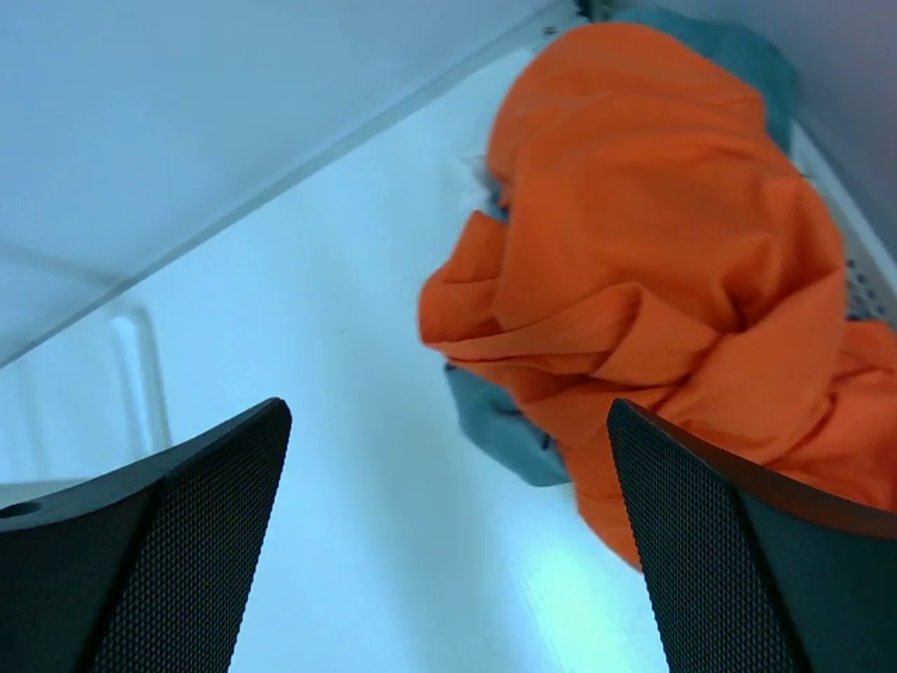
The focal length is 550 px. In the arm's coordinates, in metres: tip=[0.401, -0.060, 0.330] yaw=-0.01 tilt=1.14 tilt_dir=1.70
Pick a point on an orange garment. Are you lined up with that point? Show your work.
Orange garment: at (662, 272)
Going straight down, the gripper lands at: (545, 437)
Error right in the image: about 0.068 m
Error up in the image: about 0.072 m
Image right, in the arm's axes = (cos(yaw), sin(yaw)) = (cos(-0.01), sin(-0.01)) = (1.000, -0.010)
Image up, in the arm's axes = (-sin(yaw), cos(yaw)) = (0.010, 1.000)
Move = error right * image right + error up * image up = 0.068 * (1.000, -0.010) + 0.072 * (0.010, 1.000) = (0.069, 0.071) m
Goal = tip + move = (0.401, -0.060) + (0.069, 0.071) = (0.470, 0.011) m
Length of the move = sqrt(0.069^2 + 0.071^2) = 0.099 m
Lined up (within 0.02 m)? 0.099 >= 0.02, so no
